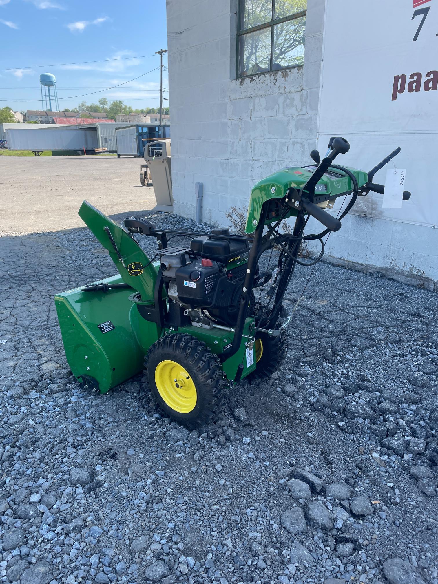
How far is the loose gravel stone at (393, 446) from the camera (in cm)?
268.0
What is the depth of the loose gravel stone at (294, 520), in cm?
216.4
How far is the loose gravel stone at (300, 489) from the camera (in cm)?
235.7
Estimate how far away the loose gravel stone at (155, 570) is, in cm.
192.4
